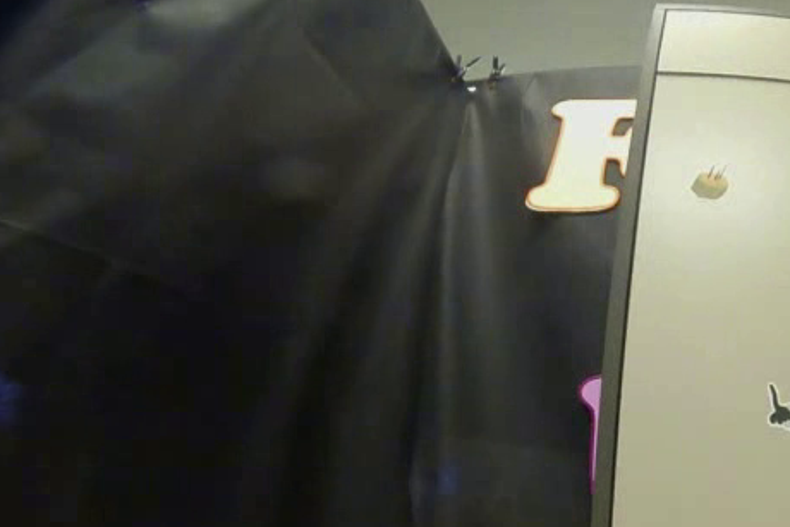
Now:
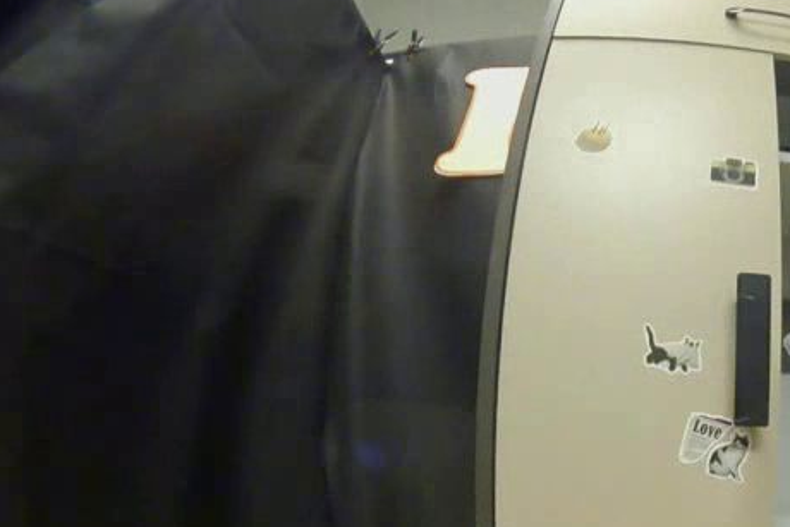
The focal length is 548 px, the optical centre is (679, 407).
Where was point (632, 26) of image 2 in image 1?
[736, 63]
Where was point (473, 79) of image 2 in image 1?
[559, 111]
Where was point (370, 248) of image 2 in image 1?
[460, 281]
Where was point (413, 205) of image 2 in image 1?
[503, 238]
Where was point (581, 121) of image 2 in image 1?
[694, 164]
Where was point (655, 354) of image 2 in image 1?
[778, 413]
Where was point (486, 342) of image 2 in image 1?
[605, 396]
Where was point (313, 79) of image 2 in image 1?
[398, 104]
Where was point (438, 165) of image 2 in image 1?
[530, 199]
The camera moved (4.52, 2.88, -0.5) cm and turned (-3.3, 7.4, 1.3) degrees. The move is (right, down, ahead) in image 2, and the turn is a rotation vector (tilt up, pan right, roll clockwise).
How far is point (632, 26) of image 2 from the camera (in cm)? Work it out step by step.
In image 1: (736, 63)
Lens distortion: too large to triangulate
Depth by eye ~ 47.5 cm
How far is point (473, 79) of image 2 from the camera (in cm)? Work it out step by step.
In image 1: (559, 111)
Lens distortion: too large to triangulate
Depth by eye ~ 85.3 cm
